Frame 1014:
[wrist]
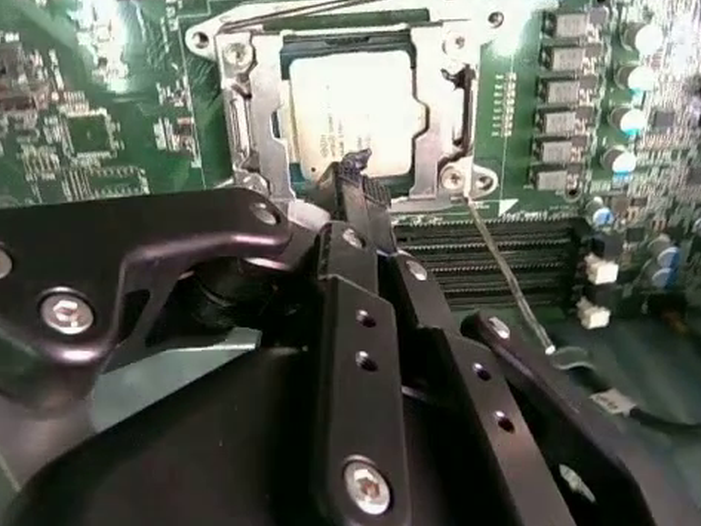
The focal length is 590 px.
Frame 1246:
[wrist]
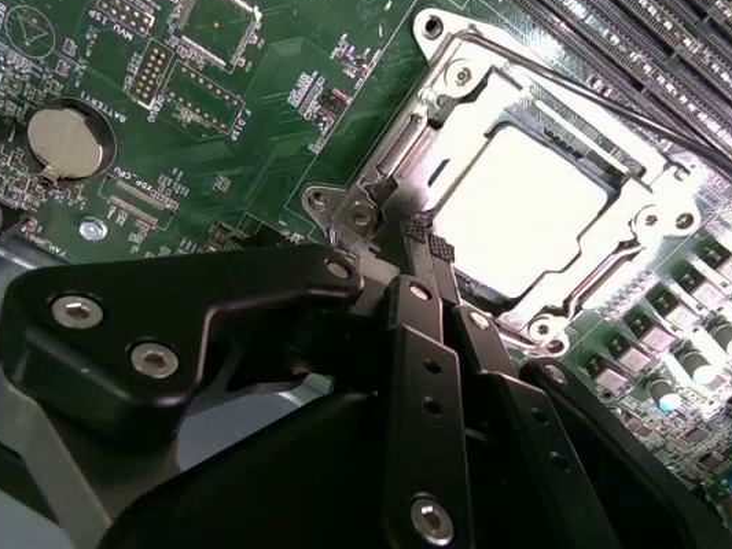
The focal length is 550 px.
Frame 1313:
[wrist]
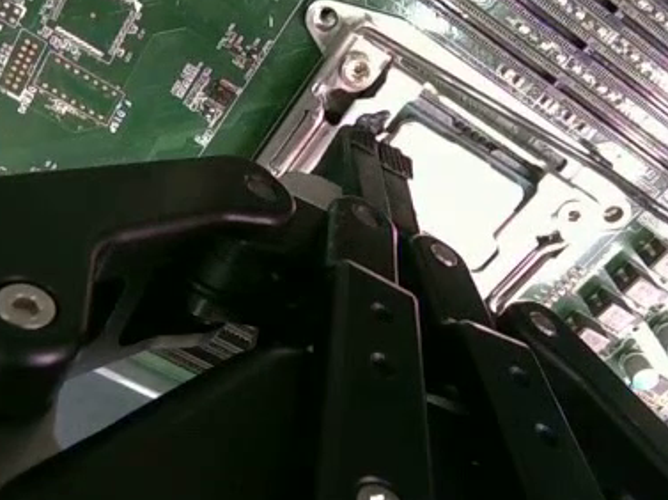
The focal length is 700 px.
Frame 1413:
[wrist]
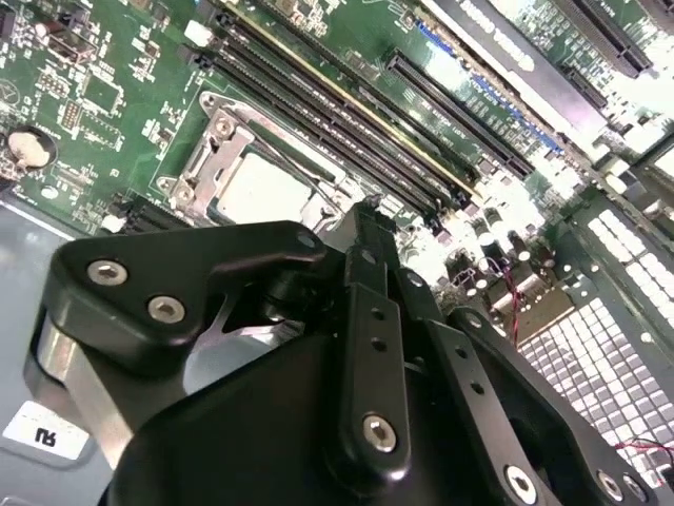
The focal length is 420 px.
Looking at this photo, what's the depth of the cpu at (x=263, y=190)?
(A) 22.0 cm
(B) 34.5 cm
A
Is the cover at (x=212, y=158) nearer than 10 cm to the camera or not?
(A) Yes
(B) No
B
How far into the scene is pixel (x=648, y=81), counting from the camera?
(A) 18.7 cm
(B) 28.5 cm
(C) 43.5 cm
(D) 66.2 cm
A
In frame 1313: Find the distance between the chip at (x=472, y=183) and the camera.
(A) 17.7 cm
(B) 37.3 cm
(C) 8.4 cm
A
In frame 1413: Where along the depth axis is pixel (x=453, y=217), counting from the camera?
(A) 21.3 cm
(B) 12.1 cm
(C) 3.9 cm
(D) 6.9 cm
A
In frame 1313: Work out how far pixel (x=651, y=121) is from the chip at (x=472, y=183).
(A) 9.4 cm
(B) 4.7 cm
B
